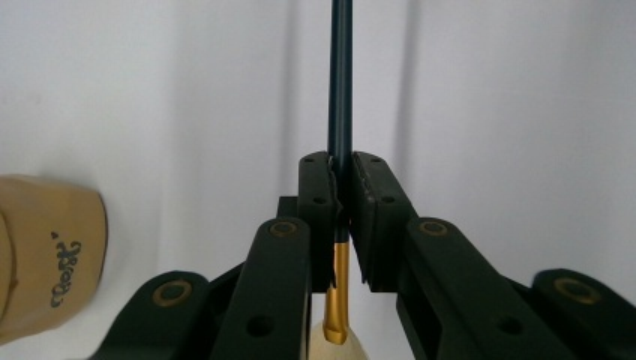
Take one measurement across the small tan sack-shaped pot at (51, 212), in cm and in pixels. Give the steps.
Physical span ~ 7.3 cm
Opposite edges: (53, 182), (53, 327)
Apparent span = 327 - 182 = 145 px
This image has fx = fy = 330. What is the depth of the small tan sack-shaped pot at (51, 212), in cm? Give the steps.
Depth = focal length * physical span / apparent span = 330 * 7.3 / 145 = 16.6 cm
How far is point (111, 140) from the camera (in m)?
0.18
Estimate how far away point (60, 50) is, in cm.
18.4
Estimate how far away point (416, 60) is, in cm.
16.9
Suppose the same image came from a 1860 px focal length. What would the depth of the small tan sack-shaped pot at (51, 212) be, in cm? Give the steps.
Depth = focal length * physical span / apparent span = 1860 * 7.3 / 145 = 93.6 cm
